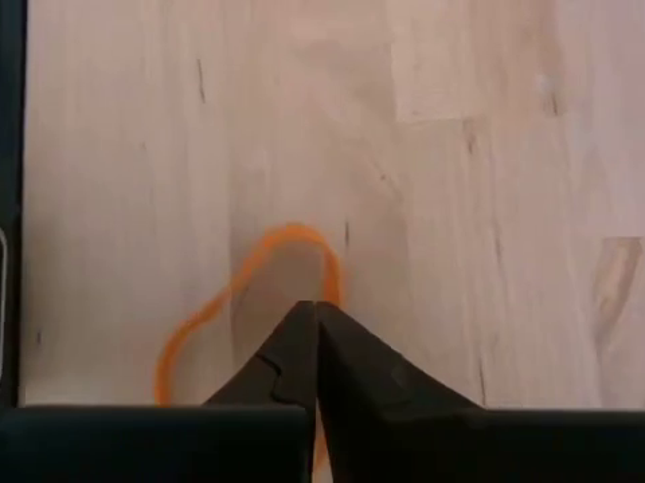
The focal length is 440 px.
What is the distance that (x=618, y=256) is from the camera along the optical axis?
0.116 m

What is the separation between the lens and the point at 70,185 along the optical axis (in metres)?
0.107

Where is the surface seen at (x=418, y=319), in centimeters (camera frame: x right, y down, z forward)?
(2.3, 2.0, 11.0)

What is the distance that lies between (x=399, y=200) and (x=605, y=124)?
58 mm

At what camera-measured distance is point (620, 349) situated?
0.372 feet

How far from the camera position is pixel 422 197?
0.114 m

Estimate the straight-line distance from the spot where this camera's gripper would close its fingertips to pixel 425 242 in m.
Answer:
0.032

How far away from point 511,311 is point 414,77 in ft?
0.214

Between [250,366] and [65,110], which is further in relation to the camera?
[65,110]

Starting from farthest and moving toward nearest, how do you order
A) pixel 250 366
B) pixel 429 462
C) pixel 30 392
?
1. pixel 30 392
2. pixel 250 366
3. pixel 429 462

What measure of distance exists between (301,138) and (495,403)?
81 mm

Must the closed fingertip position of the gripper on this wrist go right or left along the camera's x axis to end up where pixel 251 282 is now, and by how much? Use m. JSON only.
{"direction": "left", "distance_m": 0.017}

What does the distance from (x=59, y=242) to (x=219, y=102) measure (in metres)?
0.055

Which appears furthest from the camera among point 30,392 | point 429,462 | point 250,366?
point 30,392

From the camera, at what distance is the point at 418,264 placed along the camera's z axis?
11.2 centimetres

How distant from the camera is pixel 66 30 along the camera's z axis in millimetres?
112

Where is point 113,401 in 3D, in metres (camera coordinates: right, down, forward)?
(-0.052, 0.040, 0.102)

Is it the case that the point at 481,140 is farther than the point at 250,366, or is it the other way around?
the point at 481,140

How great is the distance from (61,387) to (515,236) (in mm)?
120

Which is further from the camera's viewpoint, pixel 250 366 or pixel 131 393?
pixel 131 393

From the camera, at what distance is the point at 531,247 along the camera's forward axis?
0.376 feet

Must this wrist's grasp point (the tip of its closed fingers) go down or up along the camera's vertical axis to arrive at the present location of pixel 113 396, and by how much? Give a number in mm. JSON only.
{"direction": "down", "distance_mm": 19}

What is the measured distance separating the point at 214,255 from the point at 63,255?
0.039m

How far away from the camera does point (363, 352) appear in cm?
7.7

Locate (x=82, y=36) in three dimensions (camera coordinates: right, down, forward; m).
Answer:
(-0.065, -0.056, 0.112)

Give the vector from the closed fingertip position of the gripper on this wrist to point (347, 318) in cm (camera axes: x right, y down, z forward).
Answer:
(0.6, -0.3, -1.5)

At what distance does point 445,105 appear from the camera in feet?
0.384
